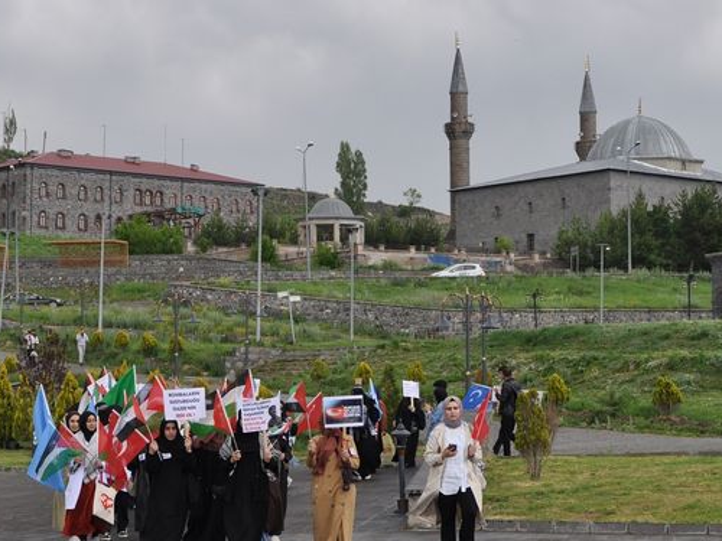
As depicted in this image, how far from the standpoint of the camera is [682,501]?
45.9 ft

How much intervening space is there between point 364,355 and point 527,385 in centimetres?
982

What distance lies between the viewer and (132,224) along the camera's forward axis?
76114mm

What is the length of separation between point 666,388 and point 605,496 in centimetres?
1116

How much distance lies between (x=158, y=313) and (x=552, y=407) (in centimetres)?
2857

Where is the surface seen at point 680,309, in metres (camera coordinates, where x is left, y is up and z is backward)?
(-12.42, -1.51, -55.17)

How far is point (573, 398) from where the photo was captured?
2823 cm

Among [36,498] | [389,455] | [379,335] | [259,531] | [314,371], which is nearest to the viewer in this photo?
[259,531]

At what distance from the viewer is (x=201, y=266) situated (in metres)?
67.2

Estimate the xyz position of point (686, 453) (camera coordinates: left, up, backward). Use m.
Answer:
(-4.59, -2.58, -20.03)

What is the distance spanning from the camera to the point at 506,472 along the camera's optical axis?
687 inches

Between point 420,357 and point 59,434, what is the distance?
25.5 metres

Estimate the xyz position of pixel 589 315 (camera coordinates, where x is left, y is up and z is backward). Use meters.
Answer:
(-8.74, -1.71, -54.24)

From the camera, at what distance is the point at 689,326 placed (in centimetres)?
3552

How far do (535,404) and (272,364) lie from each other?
24500 mm

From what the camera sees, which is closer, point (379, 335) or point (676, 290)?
point (379, 335)

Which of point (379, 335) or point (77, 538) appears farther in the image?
point (379, 335)

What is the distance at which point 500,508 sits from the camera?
576 inches

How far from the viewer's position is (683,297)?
5833 centimetres

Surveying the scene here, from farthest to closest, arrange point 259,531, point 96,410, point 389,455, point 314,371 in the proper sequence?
point 314,371
point 389,455
point 96,410
point 259,531

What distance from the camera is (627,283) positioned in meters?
62.2

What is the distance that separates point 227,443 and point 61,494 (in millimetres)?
2137
